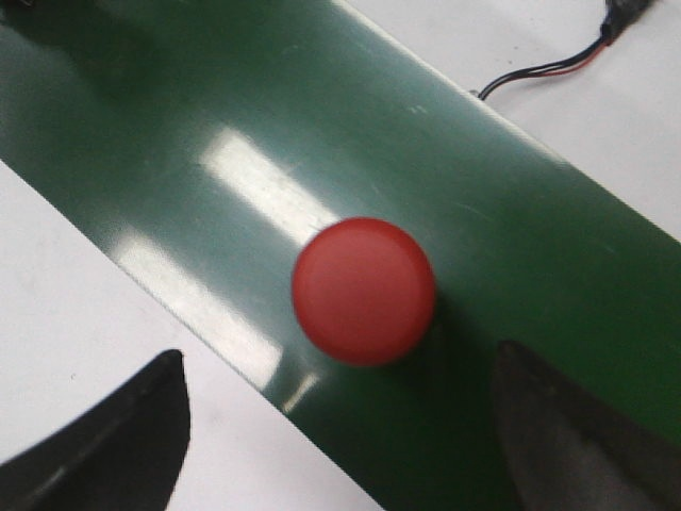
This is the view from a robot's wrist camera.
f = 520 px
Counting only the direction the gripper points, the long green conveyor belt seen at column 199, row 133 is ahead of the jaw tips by 0.129 meters.
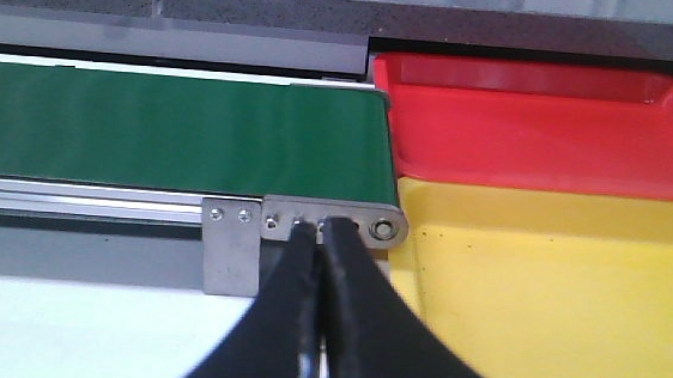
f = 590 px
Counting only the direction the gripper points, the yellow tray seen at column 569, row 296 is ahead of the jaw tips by 0.202 meters.
